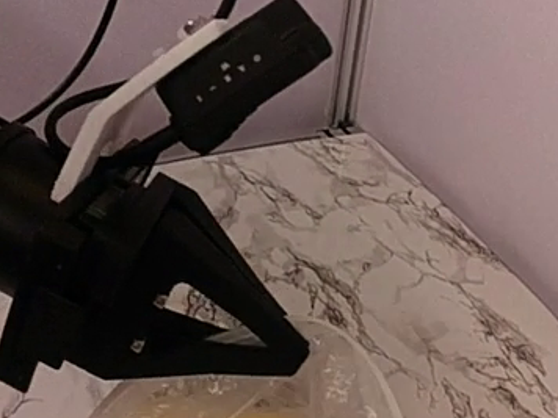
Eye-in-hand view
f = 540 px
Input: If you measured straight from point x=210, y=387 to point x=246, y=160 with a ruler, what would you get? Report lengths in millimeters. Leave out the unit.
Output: 455
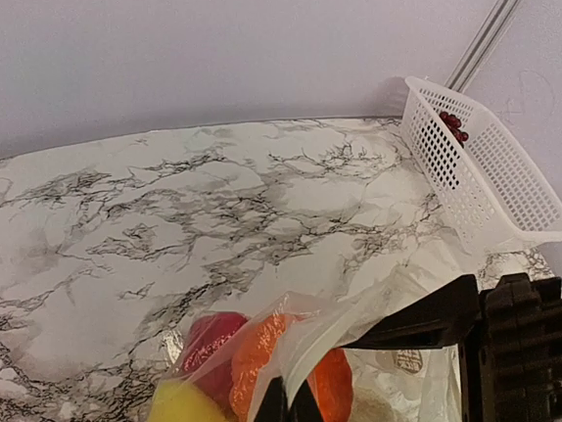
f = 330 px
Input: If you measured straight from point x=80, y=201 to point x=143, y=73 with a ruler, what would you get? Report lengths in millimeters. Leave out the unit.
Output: 167
